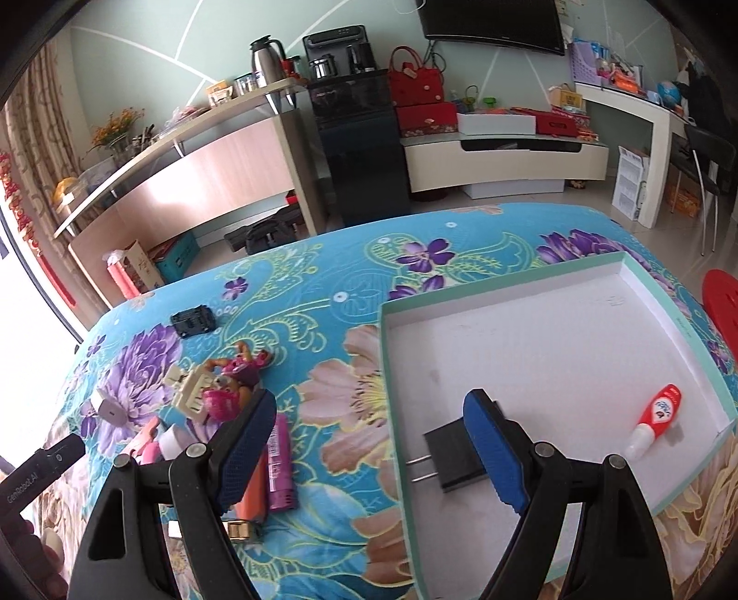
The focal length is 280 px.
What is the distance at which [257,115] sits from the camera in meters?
1.134

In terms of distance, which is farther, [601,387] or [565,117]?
[565,117]

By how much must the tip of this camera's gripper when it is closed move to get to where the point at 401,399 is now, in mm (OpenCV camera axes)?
(24, 25, 76)

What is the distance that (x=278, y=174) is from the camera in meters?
1.209

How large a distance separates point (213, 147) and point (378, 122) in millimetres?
794

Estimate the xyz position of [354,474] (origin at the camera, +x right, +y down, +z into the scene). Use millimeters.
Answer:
(-9, 108, 173)

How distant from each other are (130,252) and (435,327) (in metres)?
1.500

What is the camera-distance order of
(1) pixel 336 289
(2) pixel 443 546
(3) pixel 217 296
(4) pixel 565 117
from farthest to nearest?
(4) pixel 565 117 > (3) pixel 217 296 > (1) pixel 336 289 > (2) pixel 443 546

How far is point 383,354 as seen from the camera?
0.210 metres

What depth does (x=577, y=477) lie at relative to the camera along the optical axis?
5.7cm

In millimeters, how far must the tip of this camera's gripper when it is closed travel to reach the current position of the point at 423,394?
88

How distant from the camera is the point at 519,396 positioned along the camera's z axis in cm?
18.2

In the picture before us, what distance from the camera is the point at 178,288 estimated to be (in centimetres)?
40.6

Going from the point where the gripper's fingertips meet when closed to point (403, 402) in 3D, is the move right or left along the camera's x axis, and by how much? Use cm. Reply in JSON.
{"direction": "right", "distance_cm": 2.6}

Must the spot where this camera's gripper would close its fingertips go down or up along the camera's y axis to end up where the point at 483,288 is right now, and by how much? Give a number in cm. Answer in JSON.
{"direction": "up", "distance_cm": 6.3}

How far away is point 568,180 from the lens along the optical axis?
1.259 meters

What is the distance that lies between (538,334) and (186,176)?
1.583 m

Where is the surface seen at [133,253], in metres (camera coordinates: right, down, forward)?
(-1.181, -0.322, 1.038)

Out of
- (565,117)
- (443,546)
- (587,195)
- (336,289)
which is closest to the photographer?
(443,546)

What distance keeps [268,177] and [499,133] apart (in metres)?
1.157

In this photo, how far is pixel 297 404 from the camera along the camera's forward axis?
8.75 inches

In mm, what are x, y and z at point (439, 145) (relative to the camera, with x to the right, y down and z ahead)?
(315, -754, 1049)

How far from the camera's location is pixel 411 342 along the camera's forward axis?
9.45 inches

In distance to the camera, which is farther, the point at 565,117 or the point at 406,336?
the point at 565,117

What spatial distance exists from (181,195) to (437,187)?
132.3cm

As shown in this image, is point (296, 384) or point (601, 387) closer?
point (601, 387)

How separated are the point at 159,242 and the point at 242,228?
2.080ft
